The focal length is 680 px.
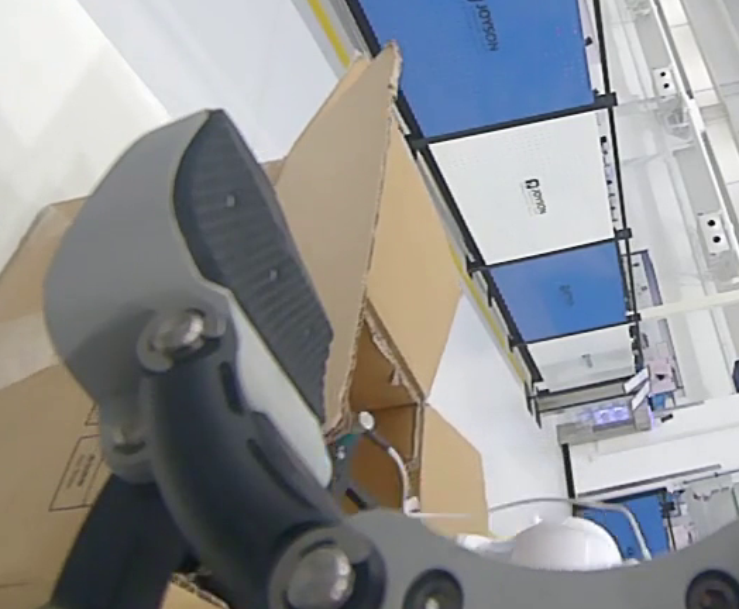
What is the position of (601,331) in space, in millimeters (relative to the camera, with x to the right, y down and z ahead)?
(1937, 293, 5750)

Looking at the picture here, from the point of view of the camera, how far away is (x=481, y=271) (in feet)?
15.879

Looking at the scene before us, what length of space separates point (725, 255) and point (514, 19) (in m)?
7.158

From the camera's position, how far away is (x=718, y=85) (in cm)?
906.3

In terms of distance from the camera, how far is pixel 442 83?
3.216 metres

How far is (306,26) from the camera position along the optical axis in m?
2.624

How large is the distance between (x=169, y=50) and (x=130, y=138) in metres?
1.370

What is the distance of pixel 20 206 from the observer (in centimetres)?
48.2

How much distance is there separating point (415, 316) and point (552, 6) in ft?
8.438

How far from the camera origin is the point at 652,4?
8701 millimetres

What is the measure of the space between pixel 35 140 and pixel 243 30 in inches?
72.38

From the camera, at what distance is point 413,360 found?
609 millimetres

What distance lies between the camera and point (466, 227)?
4342mm

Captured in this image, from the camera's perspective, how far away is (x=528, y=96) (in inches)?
127.57

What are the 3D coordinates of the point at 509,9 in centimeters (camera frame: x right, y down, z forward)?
(56.2, -126.8, 275.5)

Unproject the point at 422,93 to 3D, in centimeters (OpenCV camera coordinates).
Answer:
(22.2, -101.5, 328.4)

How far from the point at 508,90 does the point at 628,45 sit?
678.0cm
